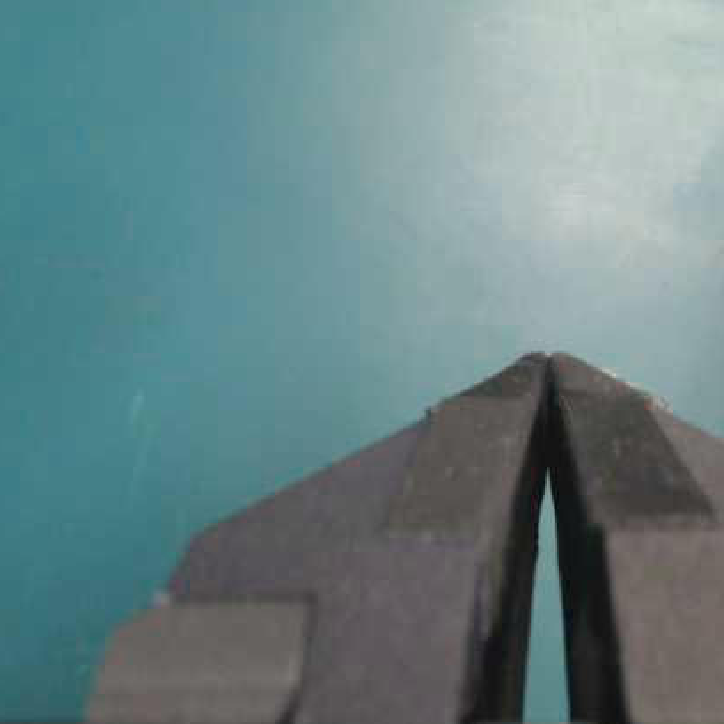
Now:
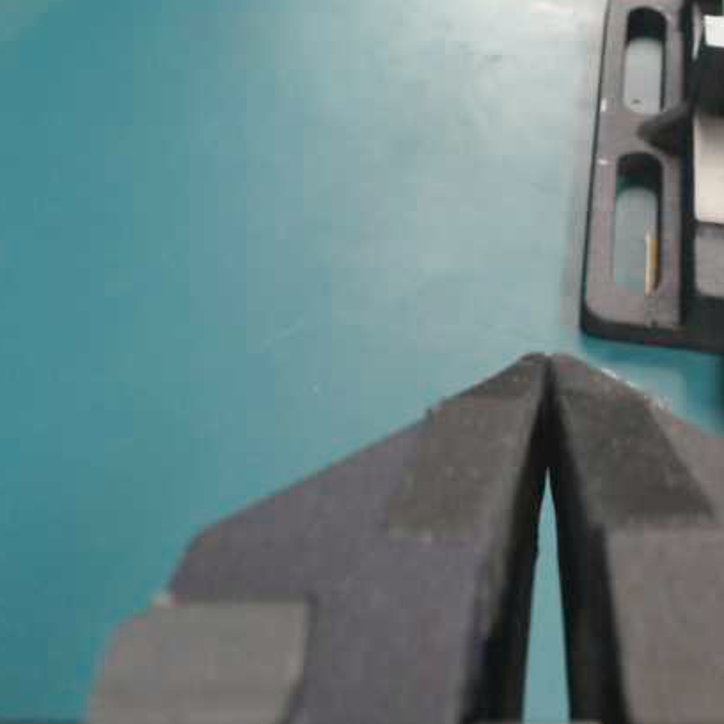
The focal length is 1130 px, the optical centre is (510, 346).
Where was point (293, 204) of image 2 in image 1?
out of view
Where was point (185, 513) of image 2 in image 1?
out of view
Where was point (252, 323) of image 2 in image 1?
out of view
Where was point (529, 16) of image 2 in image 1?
[639, 262]
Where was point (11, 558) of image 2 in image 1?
out of view
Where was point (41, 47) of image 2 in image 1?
out of view
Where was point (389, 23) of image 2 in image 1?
[370, 278]
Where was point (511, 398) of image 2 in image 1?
on the gripper
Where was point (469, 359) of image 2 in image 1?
out of view
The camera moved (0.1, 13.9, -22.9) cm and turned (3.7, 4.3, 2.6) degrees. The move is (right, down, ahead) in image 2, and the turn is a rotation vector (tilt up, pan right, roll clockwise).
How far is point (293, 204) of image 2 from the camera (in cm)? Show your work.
Same point in image 1: out of view, so can't triangulate
Depth by eye ≈ 40.2 cm
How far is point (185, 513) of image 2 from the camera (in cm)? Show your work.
Same point in image 1: out of view, so can't triangulate
Depth by eye ≈ 31.9 cm
